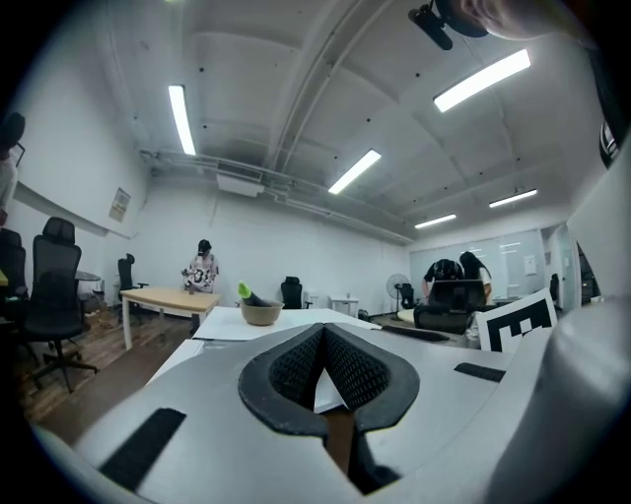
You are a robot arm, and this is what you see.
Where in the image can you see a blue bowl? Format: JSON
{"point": null}
